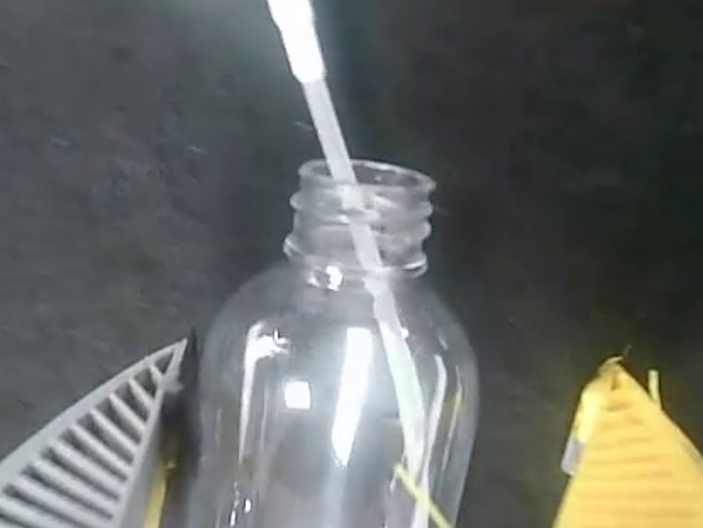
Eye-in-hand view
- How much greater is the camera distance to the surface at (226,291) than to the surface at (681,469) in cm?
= 3.0
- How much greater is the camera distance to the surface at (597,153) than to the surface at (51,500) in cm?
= 3.7
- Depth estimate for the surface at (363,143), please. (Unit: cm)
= 13.2
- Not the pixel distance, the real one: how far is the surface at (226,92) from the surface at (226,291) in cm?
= 3.5
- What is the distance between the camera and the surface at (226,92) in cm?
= 12.6
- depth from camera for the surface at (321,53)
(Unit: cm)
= 12.6
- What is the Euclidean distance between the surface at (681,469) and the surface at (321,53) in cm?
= 8.1
